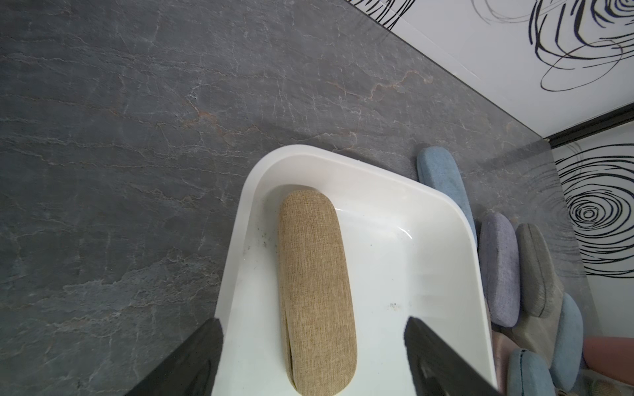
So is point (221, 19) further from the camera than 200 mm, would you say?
Yes
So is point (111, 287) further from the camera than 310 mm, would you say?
No
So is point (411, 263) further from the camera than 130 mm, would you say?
Yes
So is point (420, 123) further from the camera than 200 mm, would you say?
Yes
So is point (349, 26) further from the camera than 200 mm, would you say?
Yes
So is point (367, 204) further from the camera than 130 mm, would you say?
Yes
